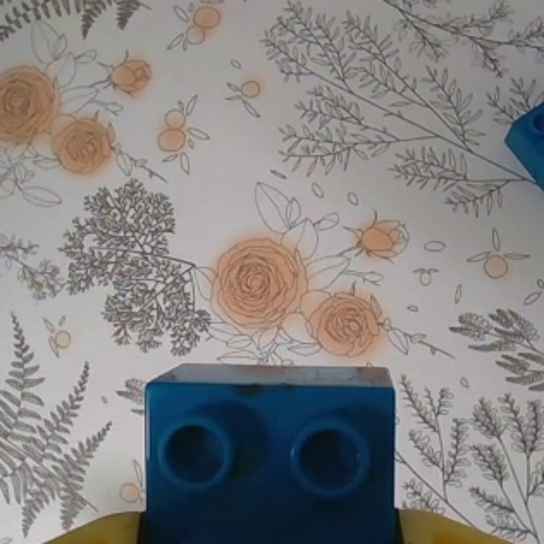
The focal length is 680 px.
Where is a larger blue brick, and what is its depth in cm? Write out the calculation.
Location: (267, 534)
Endpoints: (142, 535), (396, 535)
Apparent span = 396 − 142 = 254 px
Real span ≈ 3.1 cm
Distance = focal length × real span / apparent span = 680 × 3.1 / 254 = 8.3 cm
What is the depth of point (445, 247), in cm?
27.8
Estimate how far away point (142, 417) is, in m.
0.29
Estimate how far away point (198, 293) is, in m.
0.29
